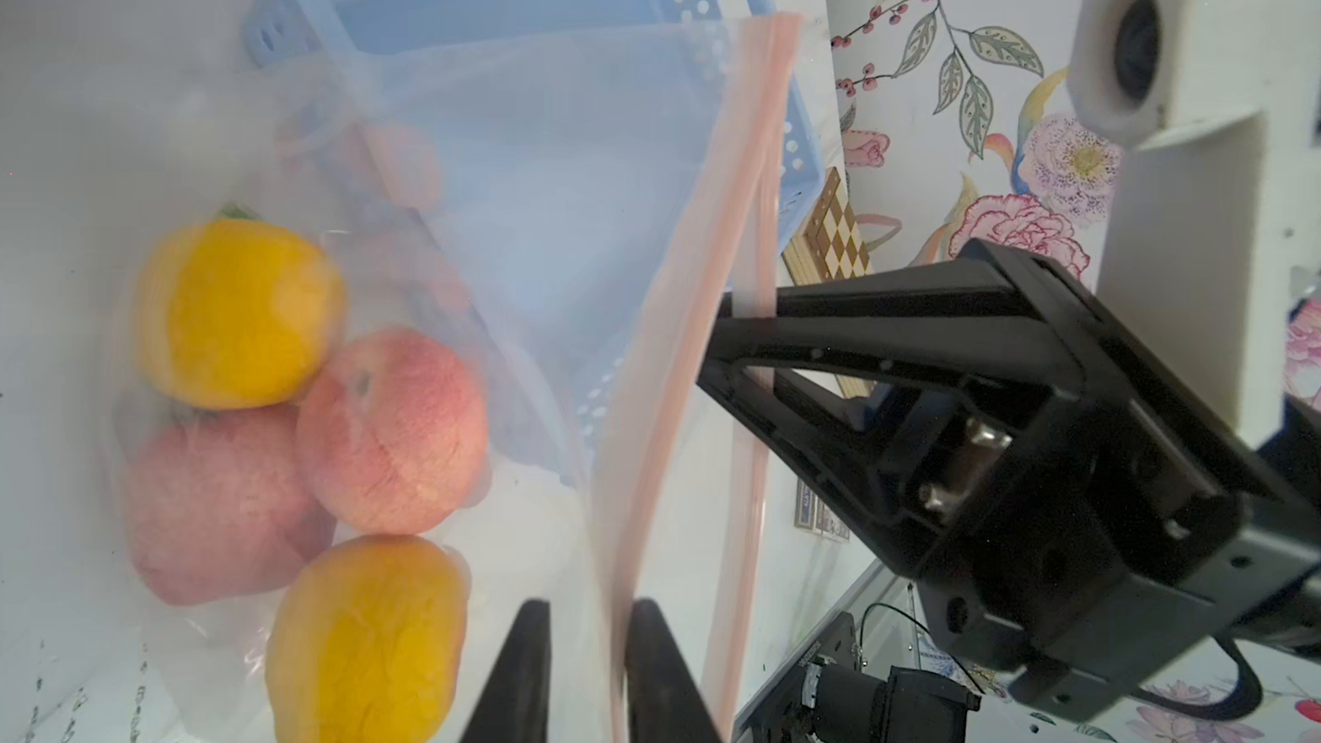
The vertical direction in the picture that takes the yellow fruit at x=239, y=290 to the pink fruit at x=391, y=417 is down.
The direction the yellow fruit at x=239, y=290 must move sideways to be horizontally centred in the image is right.
